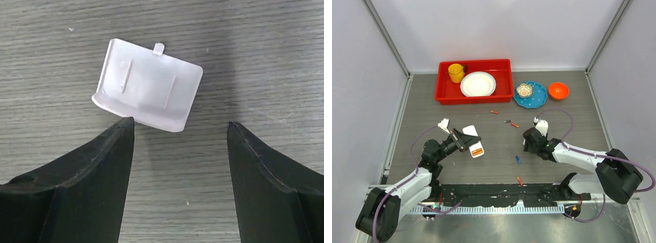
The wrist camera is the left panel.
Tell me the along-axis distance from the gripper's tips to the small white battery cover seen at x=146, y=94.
Something like 1.5 centimeters.

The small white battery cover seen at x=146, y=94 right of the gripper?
no

